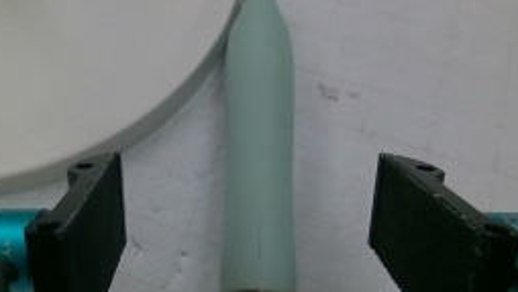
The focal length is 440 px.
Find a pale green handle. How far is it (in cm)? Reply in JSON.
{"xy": [257, 252], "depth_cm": 12.3}
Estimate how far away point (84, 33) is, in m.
0.178
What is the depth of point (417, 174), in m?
0.090
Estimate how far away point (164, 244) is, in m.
0.153
